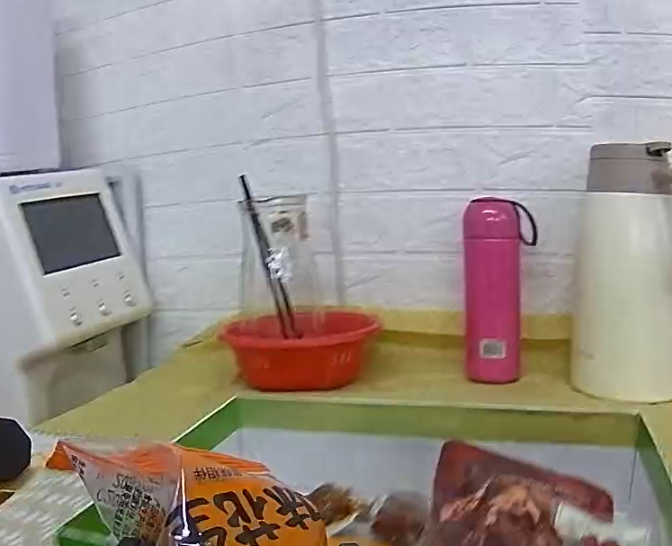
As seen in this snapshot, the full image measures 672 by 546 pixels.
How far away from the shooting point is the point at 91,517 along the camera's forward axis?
0.274 metres

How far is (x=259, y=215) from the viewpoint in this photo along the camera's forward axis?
2.357 feet

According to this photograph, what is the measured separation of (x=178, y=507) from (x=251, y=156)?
2.491ft

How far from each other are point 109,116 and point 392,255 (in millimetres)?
456

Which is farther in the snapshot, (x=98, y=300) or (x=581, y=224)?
(x=98, y=300)

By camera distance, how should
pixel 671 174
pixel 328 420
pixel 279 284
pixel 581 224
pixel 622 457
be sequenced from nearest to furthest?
pixel 622 457, pixel 328 420, pixel 671 174, pixel 581 224, pixel 279 284

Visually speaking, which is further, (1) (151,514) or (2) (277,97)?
(2) (277,97)

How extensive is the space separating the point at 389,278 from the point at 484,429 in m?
0.424

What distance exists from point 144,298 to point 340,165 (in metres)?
0.324

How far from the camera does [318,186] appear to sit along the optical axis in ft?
2.743

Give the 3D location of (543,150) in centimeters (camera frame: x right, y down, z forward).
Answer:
(23.9, -14.5, 74.1)

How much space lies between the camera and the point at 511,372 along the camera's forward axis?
71.0 centimetres

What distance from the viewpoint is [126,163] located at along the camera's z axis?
36.29 inches

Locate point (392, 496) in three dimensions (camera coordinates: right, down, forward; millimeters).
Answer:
(35, 127, 371)

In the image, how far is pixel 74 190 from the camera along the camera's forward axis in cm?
83.5

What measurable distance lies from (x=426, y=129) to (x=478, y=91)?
7.7cm

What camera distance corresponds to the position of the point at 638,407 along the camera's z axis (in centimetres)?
60.4

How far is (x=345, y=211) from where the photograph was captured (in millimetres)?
829

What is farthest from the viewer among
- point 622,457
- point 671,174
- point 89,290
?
point 89,290

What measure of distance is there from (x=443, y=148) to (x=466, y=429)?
44.6cm

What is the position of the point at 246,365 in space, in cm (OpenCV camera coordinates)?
(-9.6, 9.9, 71.0)

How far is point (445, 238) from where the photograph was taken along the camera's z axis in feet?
2.599

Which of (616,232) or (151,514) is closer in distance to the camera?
(151,514)
